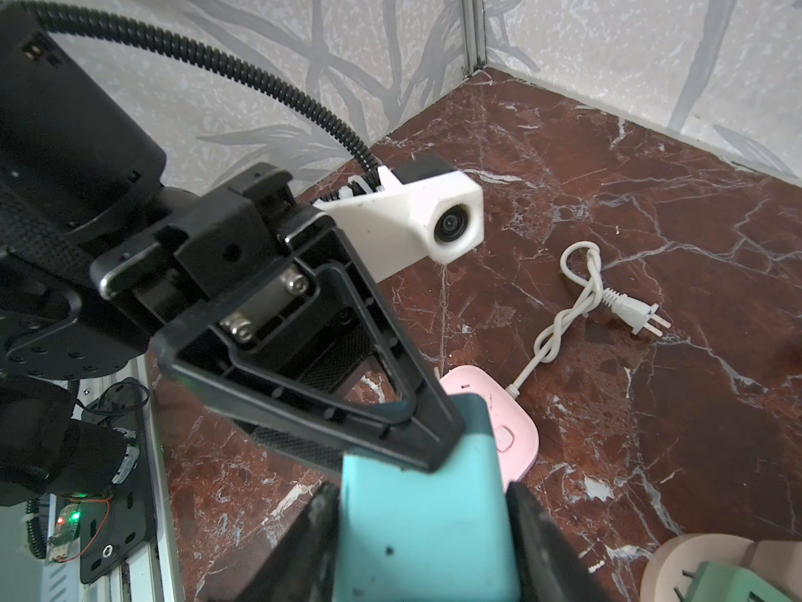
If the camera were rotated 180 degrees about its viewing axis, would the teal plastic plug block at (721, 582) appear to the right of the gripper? No.
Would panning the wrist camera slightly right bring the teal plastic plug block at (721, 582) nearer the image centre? Yes.
